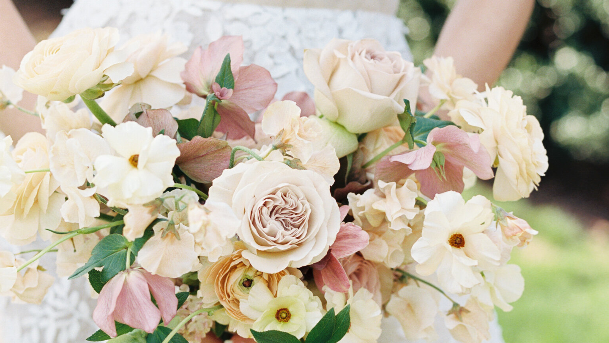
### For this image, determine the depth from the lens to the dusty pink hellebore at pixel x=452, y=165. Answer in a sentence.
Along the camera's viewing axis, the dusty pink hellebore at pixel x=452, y=165 is 905 millimeters out.

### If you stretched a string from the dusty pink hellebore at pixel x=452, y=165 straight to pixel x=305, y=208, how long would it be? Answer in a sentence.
In the real scene, the dusty pink hellebore at pixel x=452, y=165 and pixel x=305, y=208 are separated by 121 millimeters, point to point.

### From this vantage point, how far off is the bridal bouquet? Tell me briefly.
The bridal bouquet sits 844 millimeters from the camera.

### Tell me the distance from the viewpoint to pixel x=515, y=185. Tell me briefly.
Looking through the camera, pixel x=515, y=185 is about 918 millimeters away.

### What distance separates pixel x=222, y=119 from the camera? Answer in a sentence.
From the look of it, pixel x=222, y=119 is 930 millimeters from the camera.

